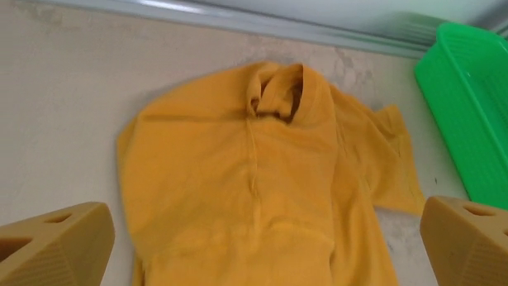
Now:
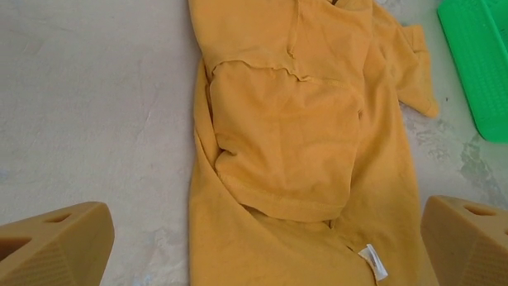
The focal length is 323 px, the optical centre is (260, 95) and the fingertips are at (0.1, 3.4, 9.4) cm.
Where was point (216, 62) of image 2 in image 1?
[150, 255]
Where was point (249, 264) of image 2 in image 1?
out of view
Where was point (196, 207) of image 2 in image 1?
out of view
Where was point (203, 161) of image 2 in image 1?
out of view
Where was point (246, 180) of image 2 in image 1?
out of view
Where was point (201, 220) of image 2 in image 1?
out of view
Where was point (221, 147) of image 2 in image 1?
out of view
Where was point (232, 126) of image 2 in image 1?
out of view
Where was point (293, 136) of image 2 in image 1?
out of view
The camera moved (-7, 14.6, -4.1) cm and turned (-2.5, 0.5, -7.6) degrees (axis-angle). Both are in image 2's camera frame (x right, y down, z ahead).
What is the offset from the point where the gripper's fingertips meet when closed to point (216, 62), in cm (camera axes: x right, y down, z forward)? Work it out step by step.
In image 1: (150, 255)
Lens distortion: small
Without the rotation = (150, 255) rotated by (2.5, -0.5, 7.6) degrees = (130, 223)
Parallax in y = 223 - 62 = 161 px
Pixels from centre = 223 - 95 = 128 px
Depth = (focal length * move down - pixels from centre * move ahead) / parallax = (323 * 14.6 - 128 * (-4.1)) / 161 = (4715.8 - (-524.8)) / 161 = 5240.6 / 161 = 32.6 cm
Right of the camera = (x - centre x) * depth / focal length = (216 - 260) * 32.6 / 323 = -4.4 cm
Down from the camera = (y - centre y) * depth / focal length = (62 - 95) * 32.6 / 323 = -3.3 cm
From the fingertips = (right, down, depth) - fingertips = (-4.4, -3.3, 32.6) - (0.1, 3.4, 9.4) = (-4.5, -6.7, 23.2) cm
Would closing now pinch that exact spot? no
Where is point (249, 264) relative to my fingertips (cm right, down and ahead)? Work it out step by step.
In image 1: out of view, so can't triangulate
Estimated depth ≈ 27.5 cm
Right of the camera = (x - centre x) * depth / focal length = (249 - 260) * 27.5 / 323 = -0.9 cm
Down from the camera = (y - centre y) * depth / focal length = (264 - 95) * 27.5 / 323 = 14.4 cm
From the fingertips = (right, down, depth) - fingertips = (-0.9, 14.4, 27.5) - (0.1, 3.4, 9.4) = (-1.0, 11.0, 18.1) cm
Would closing now pinch that exact spot? no
